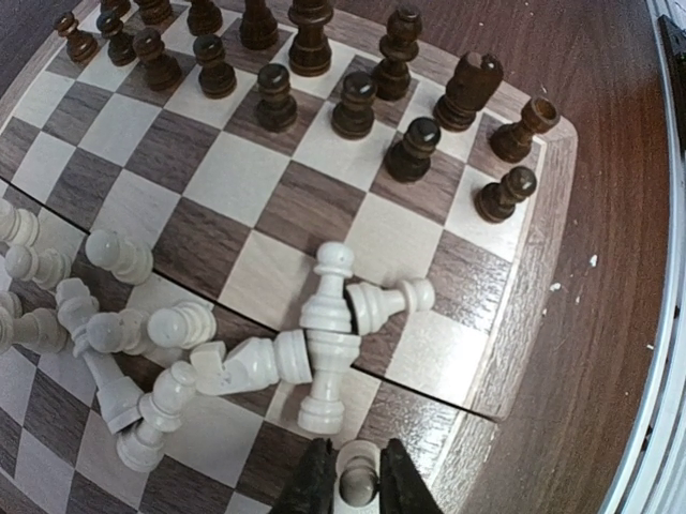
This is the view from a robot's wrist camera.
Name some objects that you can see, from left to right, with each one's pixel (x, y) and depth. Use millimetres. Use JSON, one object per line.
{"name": "dark brown chess piece", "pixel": [163, 71], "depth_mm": 118}
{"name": "dark brown chess piece", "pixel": [217, 78], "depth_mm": 120}
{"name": "wooden chessboard", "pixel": [235, 214], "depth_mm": 120}
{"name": "dark brown chess piece", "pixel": [258, 26], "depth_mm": 123}
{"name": "dark brown chess piece", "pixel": [277, 109], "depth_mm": 118}
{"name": "dark brown chess piece", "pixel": [310, 51], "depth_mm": 121}
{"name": "dark brown chess piece", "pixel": [353, 118], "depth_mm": 121}
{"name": "dark brown chess piece", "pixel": [399, 47], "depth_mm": 109}
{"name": "dark brown chess piece", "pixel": [408, 160], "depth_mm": 119}
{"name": "dark brown chess piece", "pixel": [476, 77], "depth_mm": 105}
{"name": "dark brown chess piece", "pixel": [495, 202], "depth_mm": 121}
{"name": "dark brown chess piece", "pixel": [511, 142], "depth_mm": 128}

